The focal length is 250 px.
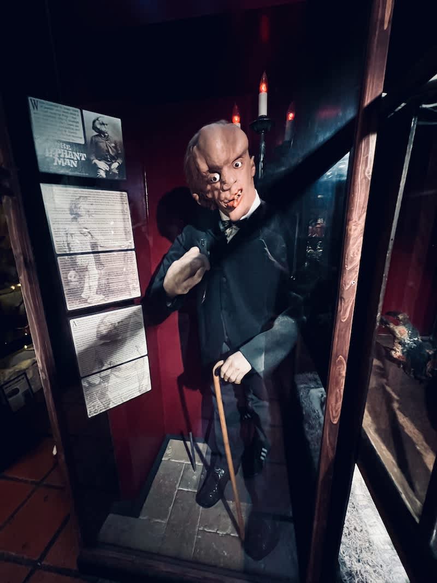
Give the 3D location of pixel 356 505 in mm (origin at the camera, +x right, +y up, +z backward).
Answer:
(853, -1320, -1543)

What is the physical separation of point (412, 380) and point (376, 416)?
0.85m

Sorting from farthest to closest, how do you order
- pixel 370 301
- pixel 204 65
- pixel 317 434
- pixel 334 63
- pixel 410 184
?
pixel 410 184 > pixel 317 434 > pixel 204 65 > pixel 334 63 > pixel 370 301

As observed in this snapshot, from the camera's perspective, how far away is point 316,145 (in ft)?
3.67

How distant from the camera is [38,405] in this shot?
277 cm

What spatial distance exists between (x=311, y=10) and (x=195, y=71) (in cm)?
57

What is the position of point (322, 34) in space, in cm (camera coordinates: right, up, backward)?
(46, 114, -110)

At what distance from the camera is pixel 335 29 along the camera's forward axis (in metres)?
1.02

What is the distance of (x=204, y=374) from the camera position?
202cm

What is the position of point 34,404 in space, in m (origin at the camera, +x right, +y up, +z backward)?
(-1.92, -1.18, -2.61)

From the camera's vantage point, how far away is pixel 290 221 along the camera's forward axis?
51.9 inches

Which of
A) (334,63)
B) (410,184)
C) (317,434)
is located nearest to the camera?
(334,63)

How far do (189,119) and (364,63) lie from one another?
0.98 meters

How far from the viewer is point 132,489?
5.97 feet

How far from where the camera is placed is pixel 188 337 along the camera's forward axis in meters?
1.96

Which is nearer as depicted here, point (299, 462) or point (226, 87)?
point (226, 87)

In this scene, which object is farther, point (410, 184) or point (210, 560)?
point (410, 184)

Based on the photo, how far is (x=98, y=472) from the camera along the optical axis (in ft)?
5.28

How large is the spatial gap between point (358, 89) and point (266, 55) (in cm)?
71

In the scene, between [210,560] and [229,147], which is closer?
[229,147]

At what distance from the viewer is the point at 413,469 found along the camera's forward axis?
1.38 meters

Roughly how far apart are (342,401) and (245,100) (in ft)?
4.97

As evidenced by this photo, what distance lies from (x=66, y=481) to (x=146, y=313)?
102cm
